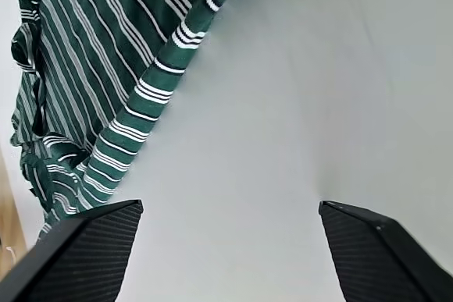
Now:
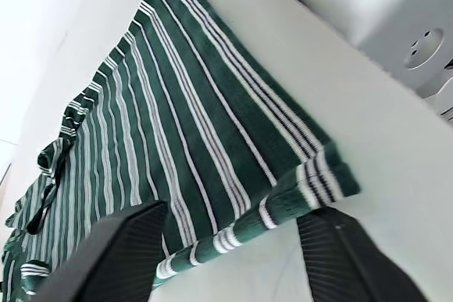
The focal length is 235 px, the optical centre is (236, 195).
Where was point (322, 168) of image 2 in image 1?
moved
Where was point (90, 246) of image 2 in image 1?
on the gripper
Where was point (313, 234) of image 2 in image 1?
on the gripper
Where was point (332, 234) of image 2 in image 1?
on the gripper
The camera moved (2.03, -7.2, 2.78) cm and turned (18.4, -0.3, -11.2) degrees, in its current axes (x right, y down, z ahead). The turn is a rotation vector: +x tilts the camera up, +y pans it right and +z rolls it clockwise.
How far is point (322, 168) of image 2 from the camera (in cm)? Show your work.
In image 1: it moved, so can't triangulate
Depth ≈ 8.3 cm
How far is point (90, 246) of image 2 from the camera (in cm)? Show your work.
In image 1: it moves with the camera, so can't triangulate
Depth ≈ 6.1 cm
